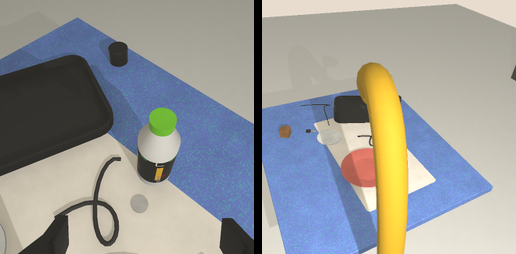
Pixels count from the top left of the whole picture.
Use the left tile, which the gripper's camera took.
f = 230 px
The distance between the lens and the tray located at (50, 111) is 43 centimeters.
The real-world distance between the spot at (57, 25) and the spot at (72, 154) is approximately 184 centimeters.
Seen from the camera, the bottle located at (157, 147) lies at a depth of 26 centimeters.
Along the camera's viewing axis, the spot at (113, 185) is 35 centimeters out.
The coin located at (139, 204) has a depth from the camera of 33 centimeters.
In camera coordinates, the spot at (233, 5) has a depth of 201 centimeters.
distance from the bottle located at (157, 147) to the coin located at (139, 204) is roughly 12 centimeters
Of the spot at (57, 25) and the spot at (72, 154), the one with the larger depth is the spot at (57, 25).
